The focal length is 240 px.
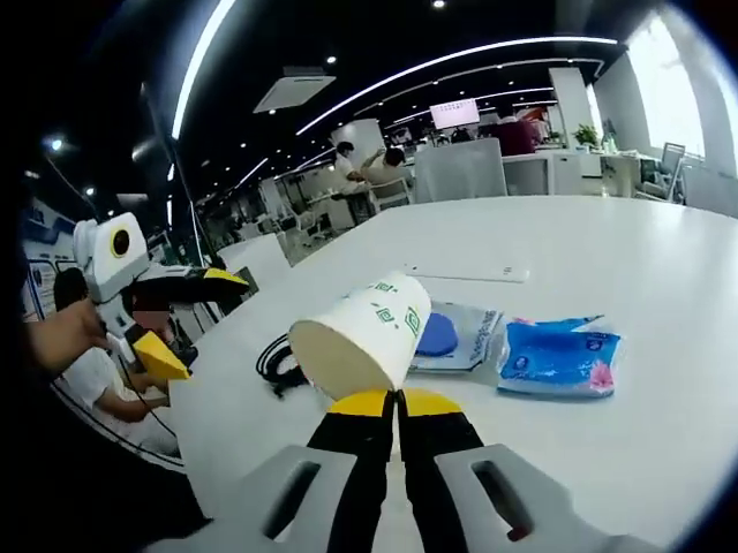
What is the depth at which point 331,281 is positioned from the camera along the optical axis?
0.633 meters

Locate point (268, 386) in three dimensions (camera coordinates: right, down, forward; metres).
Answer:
(-0.199, 0.173, 0.342)

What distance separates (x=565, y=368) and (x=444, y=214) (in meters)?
0.740

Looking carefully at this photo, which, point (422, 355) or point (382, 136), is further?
point (382, 136)

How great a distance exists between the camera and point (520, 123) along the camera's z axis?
5.721 ft

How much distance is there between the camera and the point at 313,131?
4972mm

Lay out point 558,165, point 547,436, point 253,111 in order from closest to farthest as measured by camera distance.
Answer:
point 547,436
point 558,165
point 253,111

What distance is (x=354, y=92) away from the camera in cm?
341.8

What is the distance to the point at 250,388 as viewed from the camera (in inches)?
13.49

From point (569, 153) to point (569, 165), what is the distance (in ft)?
0.444

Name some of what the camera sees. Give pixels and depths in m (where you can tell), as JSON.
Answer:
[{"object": "blue disc", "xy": [449, 334], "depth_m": 0.320}, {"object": "flat white strip", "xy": [467, 274], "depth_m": 0.454}, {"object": "blue tissue packet", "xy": [559, 355], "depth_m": 0.207}, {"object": "table", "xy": [646, 254]}, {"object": "black cable", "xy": [276, 363]}, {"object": "cup", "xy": [367, 332]}]

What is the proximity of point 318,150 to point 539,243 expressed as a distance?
6205mm

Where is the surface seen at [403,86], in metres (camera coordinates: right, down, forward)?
(0.278, -3.950, 3.806)

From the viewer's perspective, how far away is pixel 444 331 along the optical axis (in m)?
0.328

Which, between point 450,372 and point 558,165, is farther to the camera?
point 558,165

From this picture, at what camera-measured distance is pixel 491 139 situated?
2.957 feet

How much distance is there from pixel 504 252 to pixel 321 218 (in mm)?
4592

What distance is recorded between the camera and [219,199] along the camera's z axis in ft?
15.732
